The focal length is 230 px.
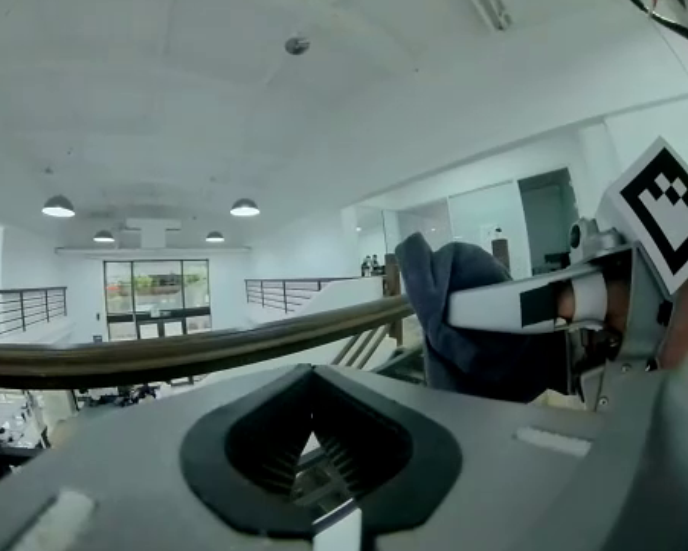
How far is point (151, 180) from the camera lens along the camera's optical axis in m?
3.758

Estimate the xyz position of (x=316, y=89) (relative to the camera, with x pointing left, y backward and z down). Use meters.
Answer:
(0.317, -2.665, -2.629)

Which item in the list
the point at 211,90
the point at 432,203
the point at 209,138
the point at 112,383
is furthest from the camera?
the point at 432,203

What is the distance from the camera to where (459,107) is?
2043 millimetres

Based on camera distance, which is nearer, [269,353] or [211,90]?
[269,353]

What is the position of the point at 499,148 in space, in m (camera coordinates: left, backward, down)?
(-1.559, -1.890, -1.188)

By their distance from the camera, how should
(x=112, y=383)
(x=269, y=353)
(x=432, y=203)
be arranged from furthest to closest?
(x=432, y=203) → (x=269, y=353) → (x=112, y=383)

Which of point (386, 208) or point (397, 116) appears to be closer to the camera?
point (397, 116)

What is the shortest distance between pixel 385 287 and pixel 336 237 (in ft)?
5.063

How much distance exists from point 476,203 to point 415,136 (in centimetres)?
210.2

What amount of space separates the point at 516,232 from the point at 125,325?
394.59 inches

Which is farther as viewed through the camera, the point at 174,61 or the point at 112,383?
the point at 174,61

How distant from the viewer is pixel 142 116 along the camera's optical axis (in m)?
2.175

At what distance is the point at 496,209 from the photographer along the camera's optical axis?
11.888ft

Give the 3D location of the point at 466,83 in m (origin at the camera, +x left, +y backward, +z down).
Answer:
(-1.407, -1.923, -2.033)

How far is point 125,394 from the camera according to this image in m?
4.816

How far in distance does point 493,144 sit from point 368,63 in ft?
6.052

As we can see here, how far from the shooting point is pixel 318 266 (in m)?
4.660

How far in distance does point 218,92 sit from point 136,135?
1710 millimetres

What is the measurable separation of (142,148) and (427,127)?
4.574m

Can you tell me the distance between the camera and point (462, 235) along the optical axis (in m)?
4.158

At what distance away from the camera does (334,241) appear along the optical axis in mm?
4229

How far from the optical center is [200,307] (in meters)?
6.964
